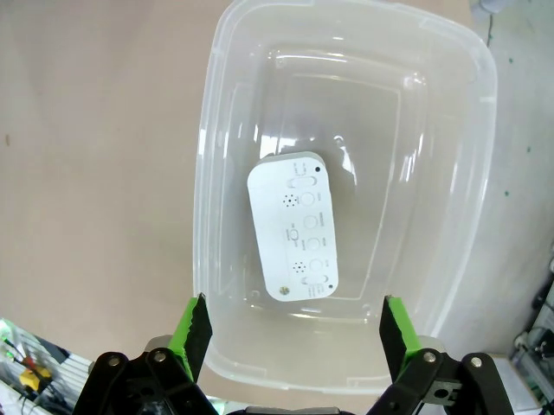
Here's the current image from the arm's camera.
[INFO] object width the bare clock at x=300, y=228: 2.8 inches
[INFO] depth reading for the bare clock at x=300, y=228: 11.1 inches
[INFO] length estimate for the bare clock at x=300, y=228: 5.5 inches
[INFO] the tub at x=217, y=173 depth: 9.1 inches
